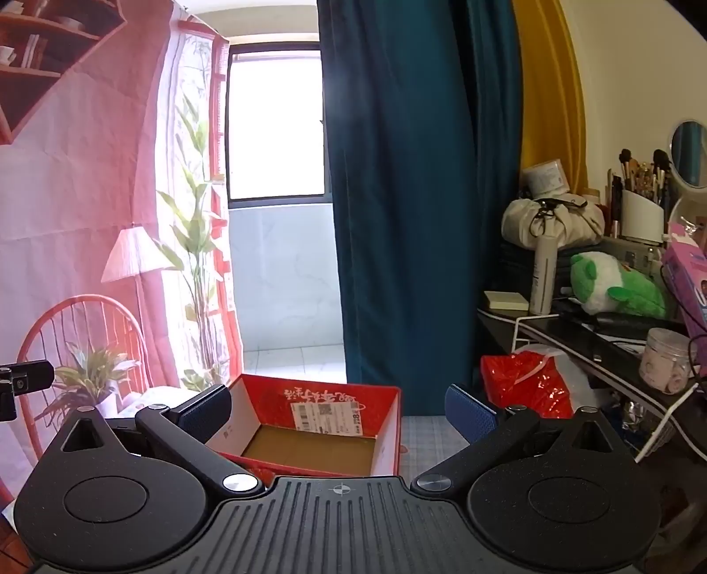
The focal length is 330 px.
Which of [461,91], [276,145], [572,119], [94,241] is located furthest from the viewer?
[276,145]

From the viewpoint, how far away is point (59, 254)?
0.491 metres

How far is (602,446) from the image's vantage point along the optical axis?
2.38 inches

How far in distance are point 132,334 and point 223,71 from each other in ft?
3.345

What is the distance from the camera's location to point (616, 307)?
0.413 m

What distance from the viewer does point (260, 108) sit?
1981 millimetres

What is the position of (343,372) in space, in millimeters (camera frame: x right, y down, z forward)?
(33, 384, 1977)

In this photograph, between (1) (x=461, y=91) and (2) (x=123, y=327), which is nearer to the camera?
(1) (x=461, y=91)

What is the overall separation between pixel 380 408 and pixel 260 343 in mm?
1874

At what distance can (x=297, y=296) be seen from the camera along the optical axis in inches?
89.93

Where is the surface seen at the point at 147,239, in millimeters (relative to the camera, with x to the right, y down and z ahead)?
(-511, -186, 769)

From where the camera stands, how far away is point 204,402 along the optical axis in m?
0.105

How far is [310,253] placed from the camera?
2.212 metres

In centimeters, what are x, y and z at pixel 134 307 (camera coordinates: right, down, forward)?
(-52.3, -0.4, 74.0)

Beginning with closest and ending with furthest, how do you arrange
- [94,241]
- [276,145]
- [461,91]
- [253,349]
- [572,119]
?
[461,91] < [94,241] < [572,119] < [276,145] < [253,349]

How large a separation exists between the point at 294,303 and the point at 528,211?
1.844 metres

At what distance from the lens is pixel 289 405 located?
61.5 centimetres

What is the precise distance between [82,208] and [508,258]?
970 millimetres

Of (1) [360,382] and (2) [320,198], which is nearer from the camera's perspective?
(1) [360,382]

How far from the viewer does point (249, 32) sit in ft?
5.220

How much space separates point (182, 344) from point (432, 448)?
0.785 metres

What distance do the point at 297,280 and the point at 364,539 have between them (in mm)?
2238

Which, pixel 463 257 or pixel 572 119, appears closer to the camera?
pixel 463 257
